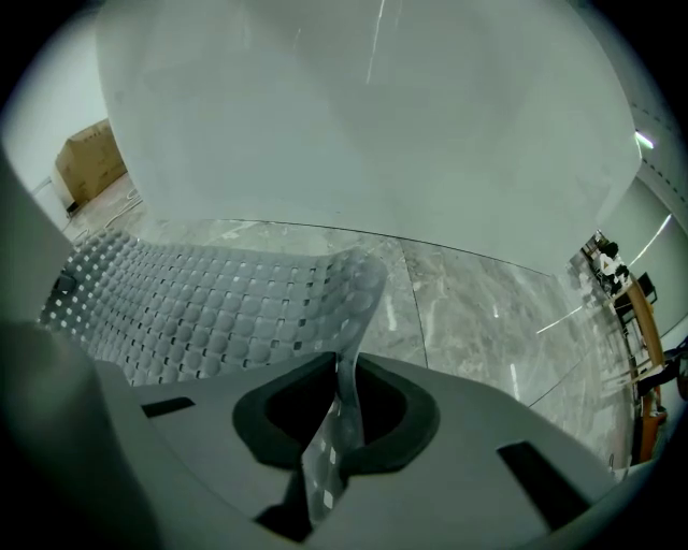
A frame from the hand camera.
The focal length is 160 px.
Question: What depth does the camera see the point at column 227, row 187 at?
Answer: about 24.1 cm

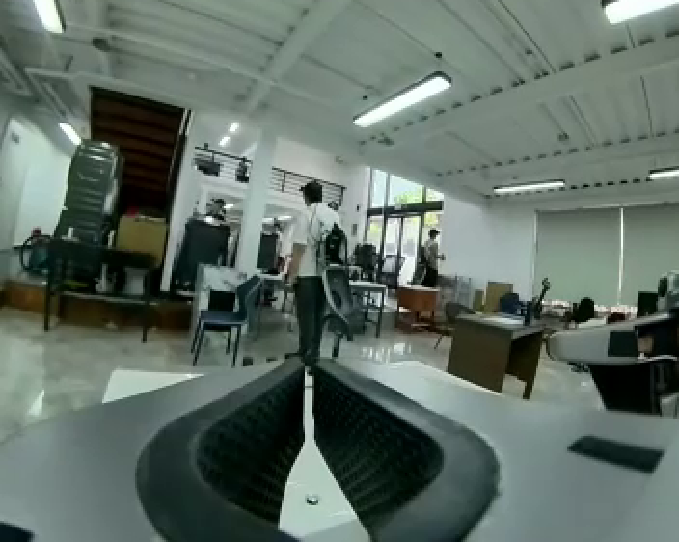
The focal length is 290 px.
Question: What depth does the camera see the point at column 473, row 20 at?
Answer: about 149.9 cm

